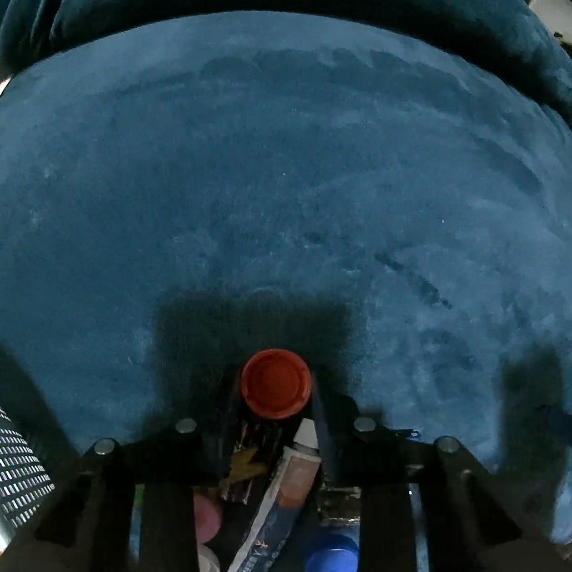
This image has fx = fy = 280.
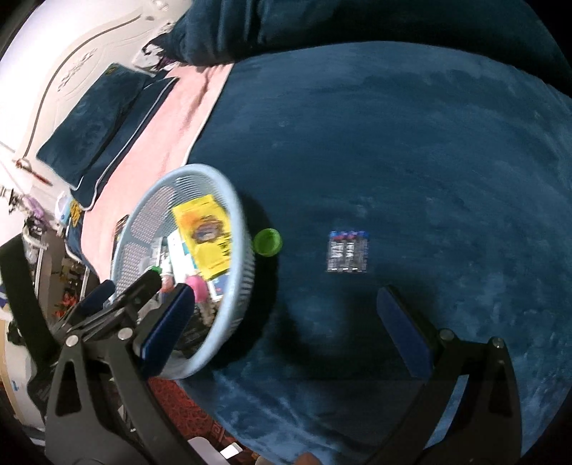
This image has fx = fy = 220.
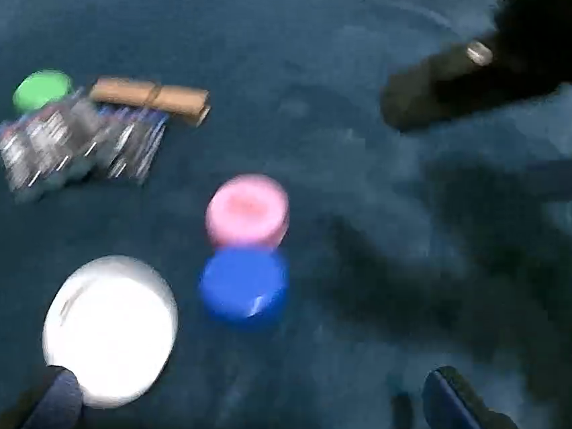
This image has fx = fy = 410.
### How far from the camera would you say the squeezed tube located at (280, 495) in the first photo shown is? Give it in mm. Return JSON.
{"value_mm": 100}

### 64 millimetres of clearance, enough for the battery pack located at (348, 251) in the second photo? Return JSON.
{"value": true}

